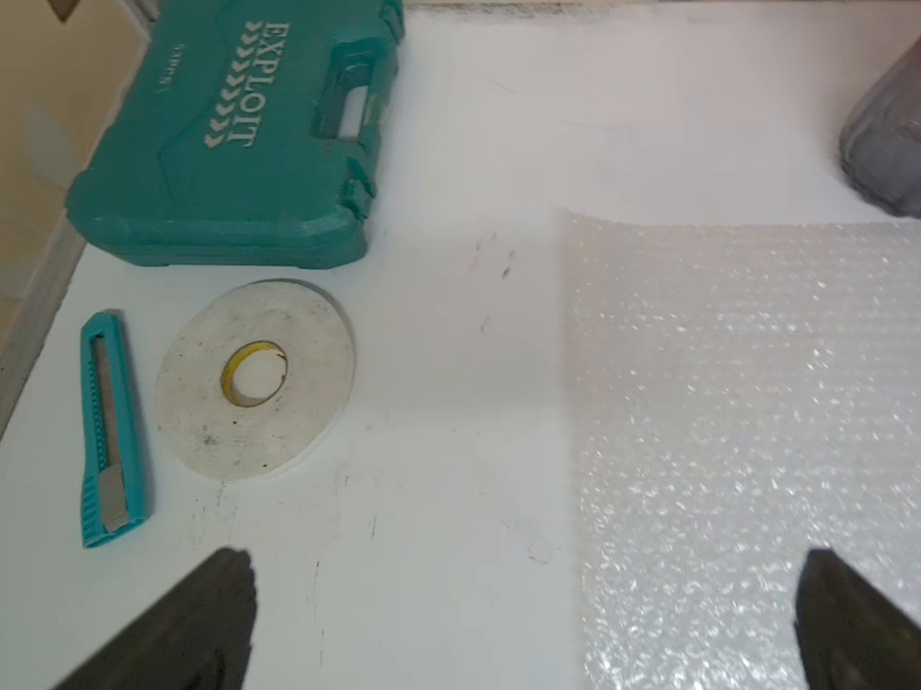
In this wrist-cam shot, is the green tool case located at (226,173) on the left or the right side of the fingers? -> left
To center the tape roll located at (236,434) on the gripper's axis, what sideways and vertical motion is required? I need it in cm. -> left 17.5 / down 14.9
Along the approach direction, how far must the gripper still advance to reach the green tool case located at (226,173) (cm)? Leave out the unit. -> 29.1
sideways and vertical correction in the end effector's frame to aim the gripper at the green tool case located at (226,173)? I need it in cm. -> left 20.0 / down 2.6
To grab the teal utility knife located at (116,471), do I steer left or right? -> left
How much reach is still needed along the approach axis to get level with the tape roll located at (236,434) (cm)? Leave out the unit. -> 19.1
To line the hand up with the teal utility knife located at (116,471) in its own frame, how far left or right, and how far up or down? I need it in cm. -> left 23.9 / down 15.7
